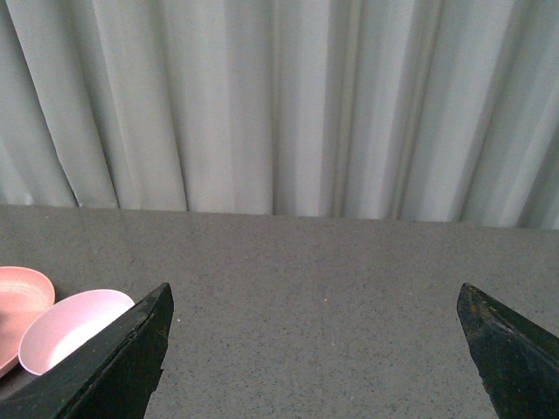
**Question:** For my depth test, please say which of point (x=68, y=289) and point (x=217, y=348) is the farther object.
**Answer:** point (x=68, y=289)

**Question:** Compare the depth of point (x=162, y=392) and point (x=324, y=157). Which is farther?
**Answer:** point (x=324, y=157)

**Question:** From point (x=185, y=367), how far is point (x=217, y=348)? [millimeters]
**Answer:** 43

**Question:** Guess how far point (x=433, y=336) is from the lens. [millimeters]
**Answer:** 439

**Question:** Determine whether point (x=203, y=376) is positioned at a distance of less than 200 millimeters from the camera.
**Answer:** Nope.

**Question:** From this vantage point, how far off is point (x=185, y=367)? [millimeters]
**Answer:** 401

